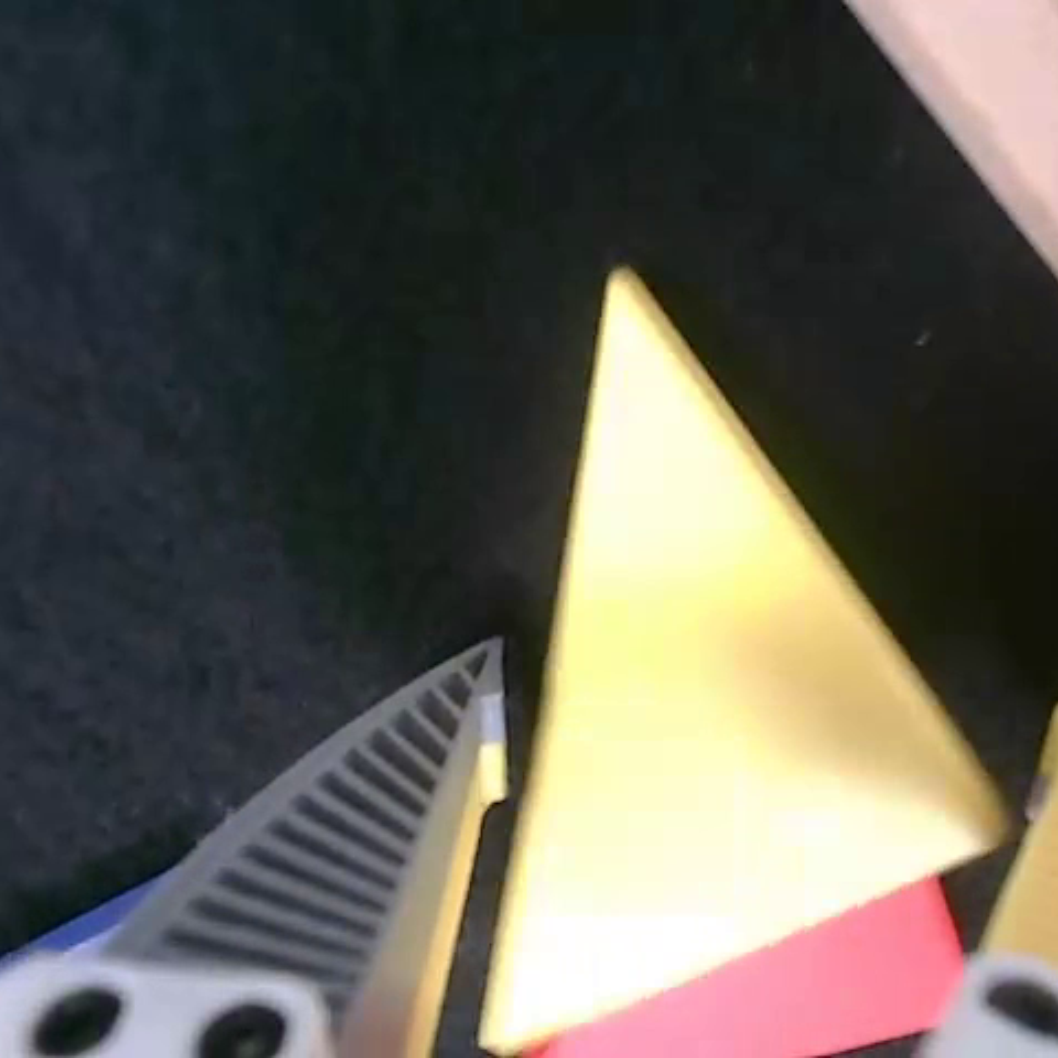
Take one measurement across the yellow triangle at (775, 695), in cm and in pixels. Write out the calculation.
Actual size ≈ 4.3 cm
Opposite edges: (549, 657), (956, 726)
Size in pixels = √((956 - 549)² + (726 - 657)²) = 413 px
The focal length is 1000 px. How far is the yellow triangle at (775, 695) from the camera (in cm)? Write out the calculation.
Depth = focal length × actual size / size in pixels = 1000 × 4.3 / 413 = 10.4 cm
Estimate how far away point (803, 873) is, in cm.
10.8
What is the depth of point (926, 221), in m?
0.095
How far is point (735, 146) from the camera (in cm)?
9.2
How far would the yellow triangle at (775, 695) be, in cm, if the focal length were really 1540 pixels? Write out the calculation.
Depth = focal length × actual size / size in pixels = 1540 × 4.3 / 413 = 16.0 cm
